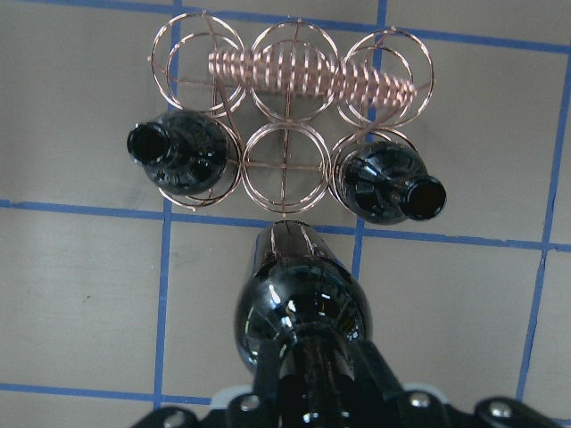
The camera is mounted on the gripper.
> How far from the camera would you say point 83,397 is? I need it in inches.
Looks like 21.0 inches.
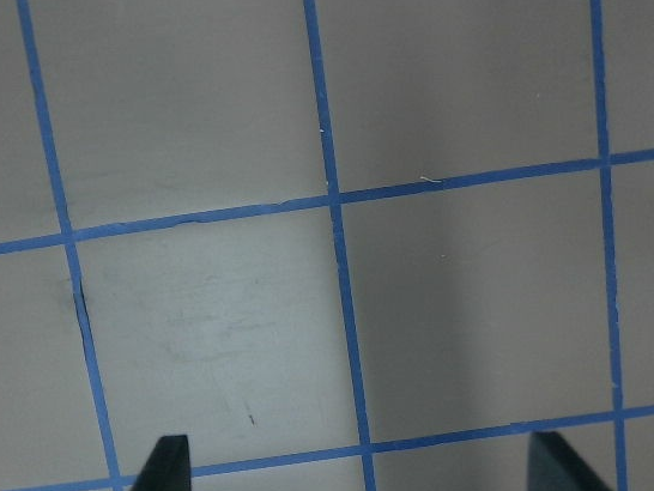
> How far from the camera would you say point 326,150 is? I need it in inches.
Looks like 19.1 inches.
